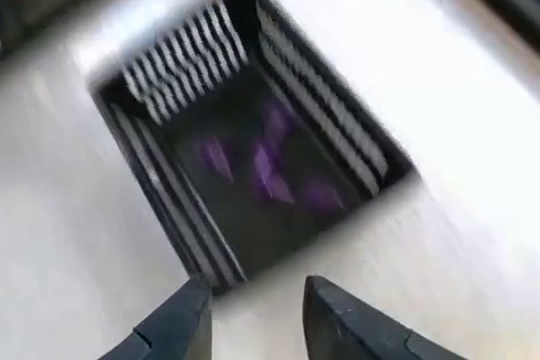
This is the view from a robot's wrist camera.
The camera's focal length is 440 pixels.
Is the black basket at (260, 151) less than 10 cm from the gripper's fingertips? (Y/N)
N.
